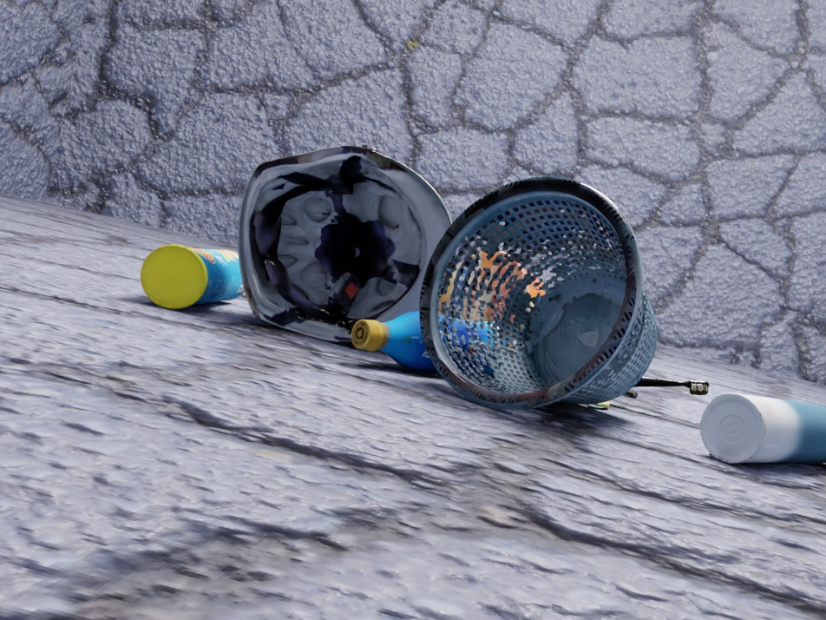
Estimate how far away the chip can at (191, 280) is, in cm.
97.4
